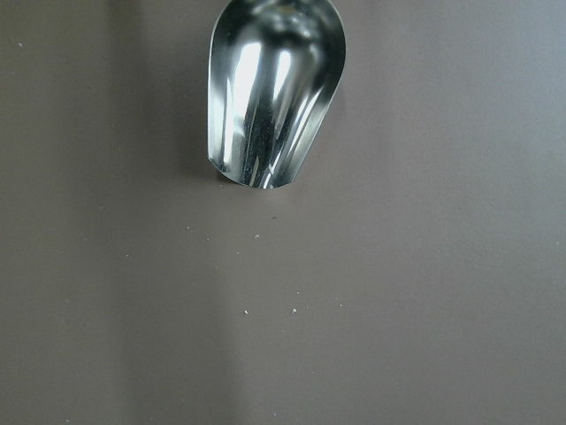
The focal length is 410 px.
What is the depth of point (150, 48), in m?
0.330
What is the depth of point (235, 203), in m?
0.334
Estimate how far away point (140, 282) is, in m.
0.335
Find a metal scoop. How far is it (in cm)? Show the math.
Location: (278, 50)
Edge pixels: (208, 92), (332, 94)
Size in pixels = sqrt((332 - 208)^2 + (94 - 92)^2) = 124 px
Physical size ≈ 9.0 cm
Distance from the camera = focal length * physical size / size in pixels = 410 * 9.0 / 124 = 29.8 cm
